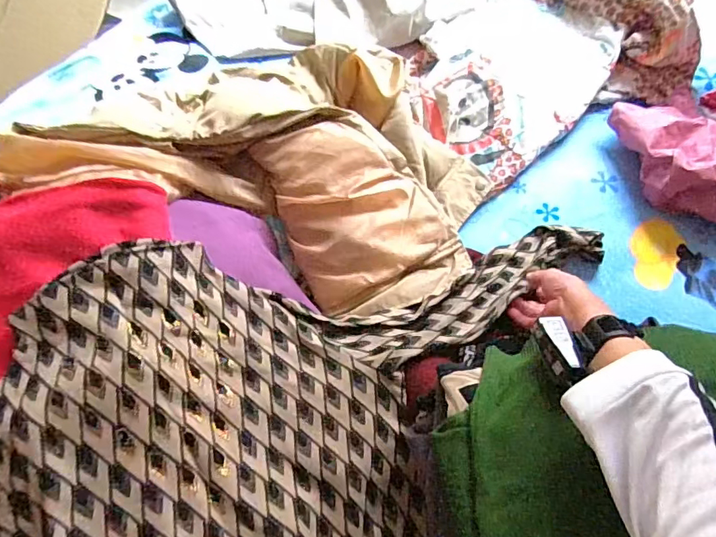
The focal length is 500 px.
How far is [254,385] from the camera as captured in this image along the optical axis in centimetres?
56.9

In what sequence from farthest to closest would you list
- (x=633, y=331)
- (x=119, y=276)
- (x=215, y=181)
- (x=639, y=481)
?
(x=215, y=181)
(x=119, y=276)
(x=633, y=331)
(x=639, y=481)

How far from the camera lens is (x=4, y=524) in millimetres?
480

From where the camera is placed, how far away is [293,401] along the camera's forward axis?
0.569 metres

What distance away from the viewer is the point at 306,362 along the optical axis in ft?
1.933

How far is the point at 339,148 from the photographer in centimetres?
66.5

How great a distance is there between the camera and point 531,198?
2.537 ft

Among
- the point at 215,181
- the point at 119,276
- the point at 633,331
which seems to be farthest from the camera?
the point at 215,181

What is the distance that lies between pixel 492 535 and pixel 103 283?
447 mm

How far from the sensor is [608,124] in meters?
0.815

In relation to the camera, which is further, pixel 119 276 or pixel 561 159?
pixel 561 159

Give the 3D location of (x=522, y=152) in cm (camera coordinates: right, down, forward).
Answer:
(26.3, -18.4, 77.2)

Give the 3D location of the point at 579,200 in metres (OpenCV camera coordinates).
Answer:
(0.357, -0.109, 0.767)

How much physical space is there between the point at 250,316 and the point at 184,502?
20.0 cm

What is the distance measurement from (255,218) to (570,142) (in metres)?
0.539

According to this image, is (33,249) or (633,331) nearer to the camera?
(633,331)

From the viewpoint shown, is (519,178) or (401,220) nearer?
(401,220)

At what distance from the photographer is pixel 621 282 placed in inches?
27.19

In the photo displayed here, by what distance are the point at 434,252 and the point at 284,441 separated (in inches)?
12.09

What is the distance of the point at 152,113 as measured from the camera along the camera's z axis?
70.6cm

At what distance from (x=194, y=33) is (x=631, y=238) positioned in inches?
33.22

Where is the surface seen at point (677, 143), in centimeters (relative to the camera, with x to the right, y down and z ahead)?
(50.8, -20.0, 74.1)

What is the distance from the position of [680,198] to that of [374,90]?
0.479 metres
